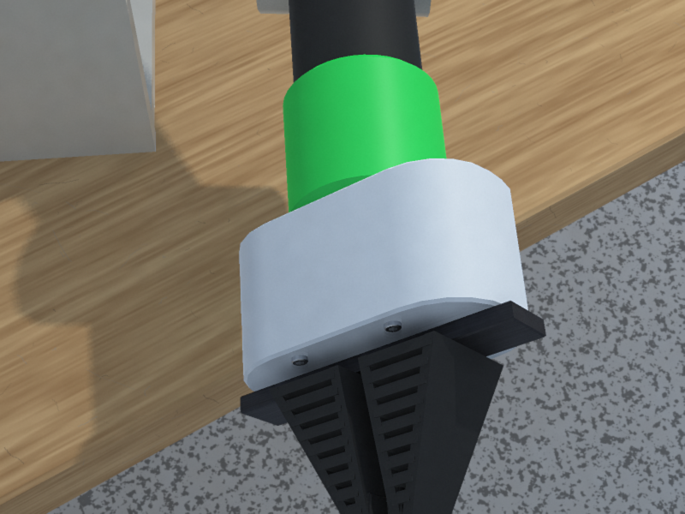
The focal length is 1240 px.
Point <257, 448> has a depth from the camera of 53 in.
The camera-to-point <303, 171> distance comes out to 15 in.
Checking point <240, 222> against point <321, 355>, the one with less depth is point <321, 355>.
